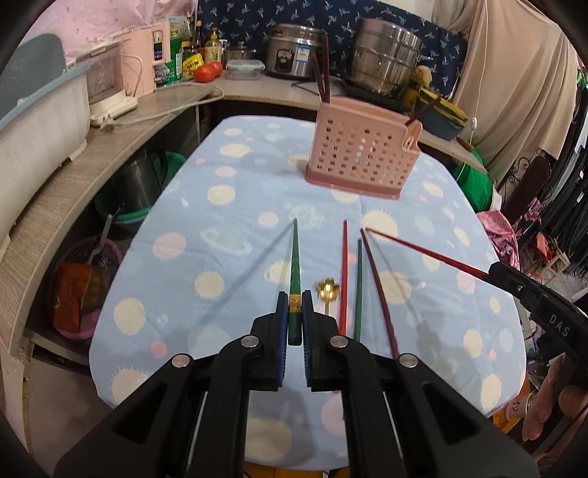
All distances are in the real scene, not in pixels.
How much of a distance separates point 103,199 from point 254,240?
55.4cm

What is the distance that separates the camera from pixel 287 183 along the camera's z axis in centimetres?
38.0

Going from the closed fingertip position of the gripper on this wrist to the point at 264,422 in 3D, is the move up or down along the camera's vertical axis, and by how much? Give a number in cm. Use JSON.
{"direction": "down", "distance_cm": 13.9}

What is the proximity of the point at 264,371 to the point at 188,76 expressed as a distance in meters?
1.038

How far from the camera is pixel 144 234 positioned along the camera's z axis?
27.2cm

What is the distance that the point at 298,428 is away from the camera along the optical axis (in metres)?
0.159

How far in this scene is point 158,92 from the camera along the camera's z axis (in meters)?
0.505

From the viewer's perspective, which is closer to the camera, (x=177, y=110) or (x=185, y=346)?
(x=185, y=346)

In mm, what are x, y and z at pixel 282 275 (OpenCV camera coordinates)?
(-14, 44, 267)

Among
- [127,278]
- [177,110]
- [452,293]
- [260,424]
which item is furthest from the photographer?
[177,110]

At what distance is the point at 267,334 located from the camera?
0.260 feet

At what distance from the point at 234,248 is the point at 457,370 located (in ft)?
1.127

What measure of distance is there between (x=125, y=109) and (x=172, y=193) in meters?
0.342

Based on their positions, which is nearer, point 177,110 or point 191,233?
point 191,233

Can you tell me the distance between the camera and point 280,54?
0.679 m

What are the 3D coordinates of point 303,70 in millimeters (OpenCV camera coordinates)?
(35, -695, 744)

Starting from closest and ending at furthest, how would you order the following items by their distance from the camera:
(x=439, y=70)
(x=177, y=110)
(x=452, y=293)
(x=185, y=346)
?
(x=185, y=346) < (x=452, y=293) < (x=177, y=110) < (x=439, y=70)

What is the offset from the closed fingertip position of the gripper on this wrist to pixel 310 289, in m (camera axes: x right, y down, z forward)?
(0.019, 0.025, 0.130)

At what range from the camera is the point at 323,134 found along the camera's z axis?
321 millimetres

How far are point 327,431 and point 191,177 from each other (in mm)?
414

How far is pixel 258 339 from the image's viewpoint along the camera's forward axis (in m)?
0.072

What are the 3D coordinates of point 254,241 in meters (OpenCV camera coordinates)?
(-0.052, 0.004, 0.293)

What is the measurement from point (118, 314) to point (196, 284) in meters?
0.110

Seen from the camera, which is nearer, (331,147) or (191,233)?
(191,233)

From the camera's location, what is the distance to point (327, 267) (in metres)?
0.283

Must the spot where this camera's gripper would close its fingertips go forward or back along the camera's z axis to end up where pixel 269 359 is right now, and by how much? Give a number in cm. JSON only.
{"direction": "back", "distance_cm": 6.3}

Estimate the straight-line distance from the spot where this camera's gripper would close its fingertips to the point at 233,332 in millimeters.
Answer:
123
